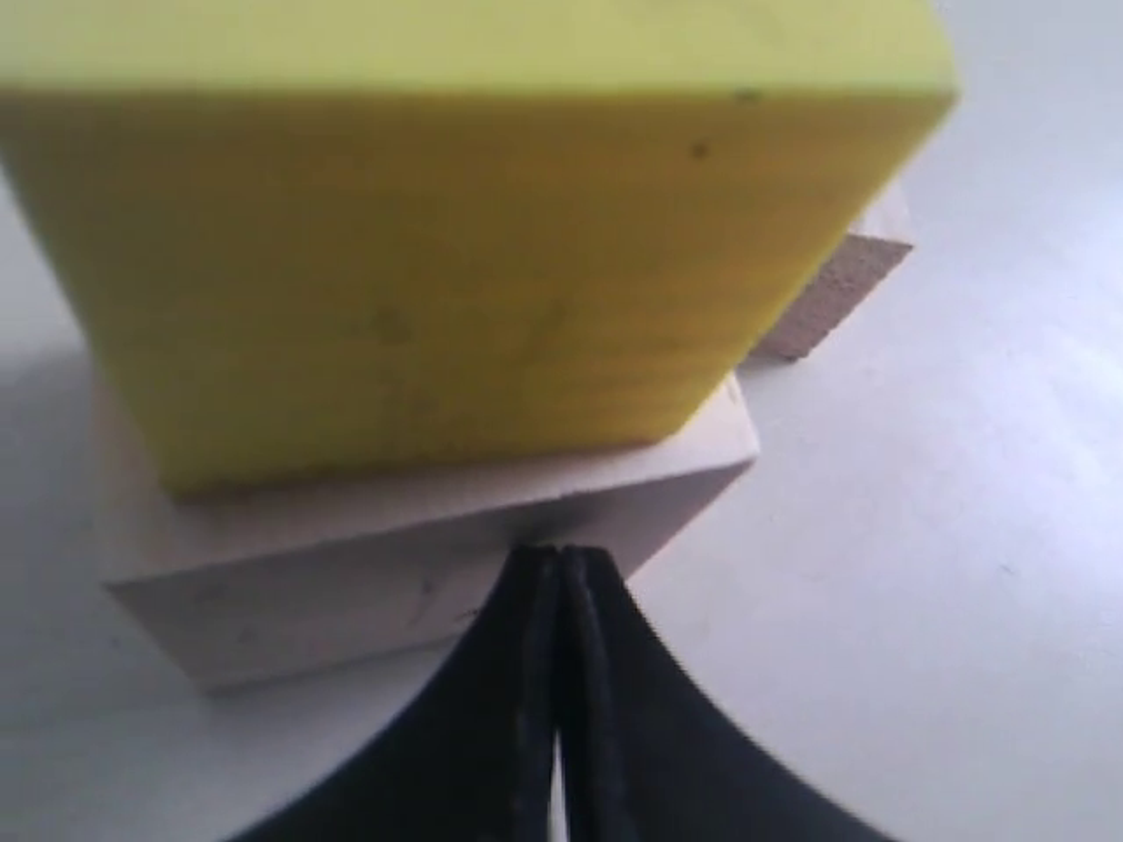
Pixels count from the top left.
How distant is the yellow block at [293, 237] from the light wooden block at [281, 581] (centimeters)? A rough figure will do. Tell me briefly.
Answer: About 6 centimeters.
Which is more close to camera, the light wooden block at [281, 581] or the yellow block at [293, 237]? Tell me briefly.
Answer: The yellow block is nearer.
